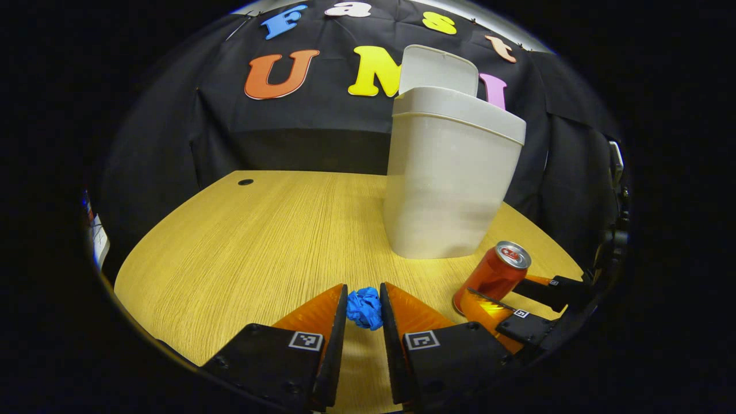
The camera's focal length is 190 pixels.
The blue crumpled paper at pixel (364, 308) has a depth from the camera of 10.8 cm.
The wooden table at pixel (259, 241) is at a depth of 26.6 cm.
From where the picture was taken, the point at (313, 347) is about 5.4 cm away.
